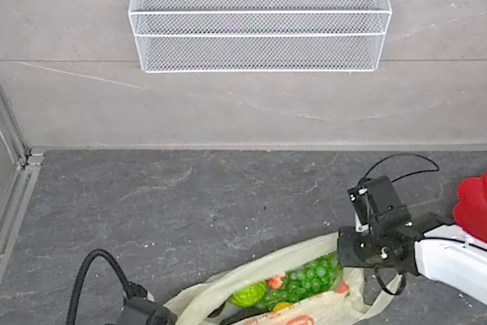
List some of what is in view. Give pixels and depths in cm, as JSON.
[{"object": "white wire mesh basket", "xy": [195, 30], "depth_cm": 90.1}]
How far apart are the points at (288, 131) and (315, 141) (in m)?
0.076
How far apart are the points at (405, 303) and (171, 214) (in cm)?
49.6
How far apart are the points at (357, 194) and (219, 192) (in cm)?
43.8
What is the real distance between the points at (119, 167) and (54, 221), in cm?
18.9
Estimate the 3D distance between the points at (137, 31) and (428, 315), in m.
0.717
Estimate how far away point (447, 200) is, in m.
1.148
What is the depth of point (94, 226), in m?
1.098
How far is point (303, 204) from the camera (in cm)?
113.2
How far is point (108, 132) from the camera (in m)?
1.234
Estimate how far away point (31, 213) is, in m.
1.126
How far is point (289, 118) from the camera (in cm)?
120.0
